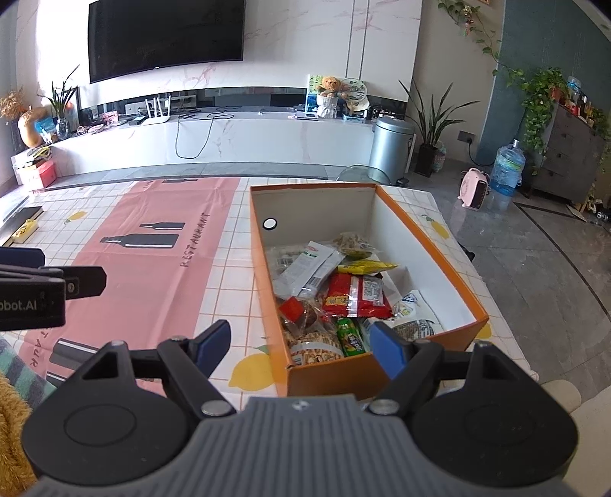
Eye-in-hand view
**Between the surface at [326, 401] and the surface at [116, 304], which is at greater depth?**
I think the surface at [116, 304].

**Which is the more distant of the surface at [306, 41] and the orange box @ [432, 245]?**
I think the surface at [306, 41].

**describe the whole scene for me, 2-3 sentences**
A black gripper with blue-tipped jaws faces a table covered in a white grid cloth with lemons and a pink runner printed with dark bottles. An open orange-edged box on the table holds assorted packaged items. Behind it is a living room with a wall-mounted TV, a low white cabinet, a metal bin and potted plants.

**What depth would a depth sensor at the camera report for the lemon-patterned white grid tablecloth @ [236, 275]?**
Somewhere near 44.2 cm.

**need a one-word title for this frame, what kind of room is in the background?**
Lounge

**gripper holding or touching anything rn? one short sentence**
No, the gripper's jaws are open and not holding anything.

